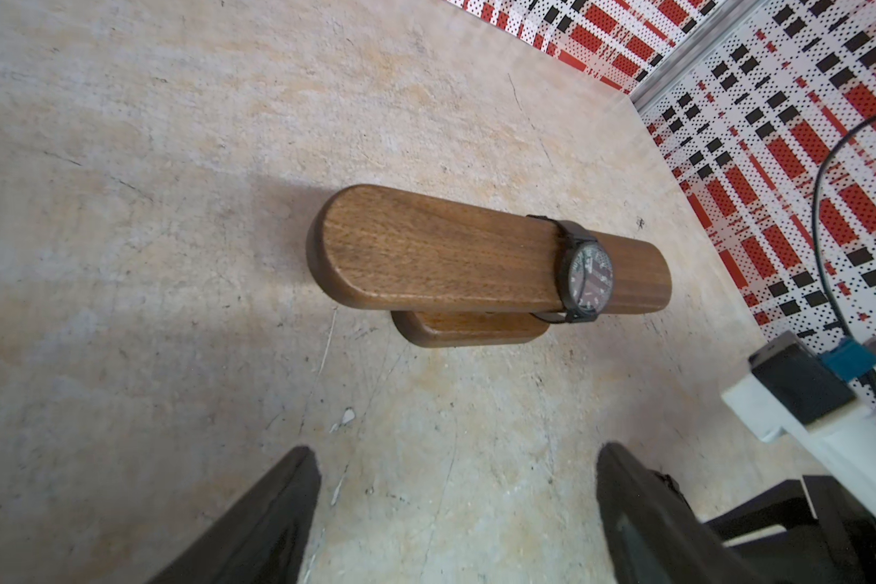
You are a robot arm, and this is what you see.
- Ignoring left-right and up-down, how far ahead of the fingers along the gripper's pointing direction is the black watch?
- 11.5 cm
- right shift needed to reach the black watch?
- yep
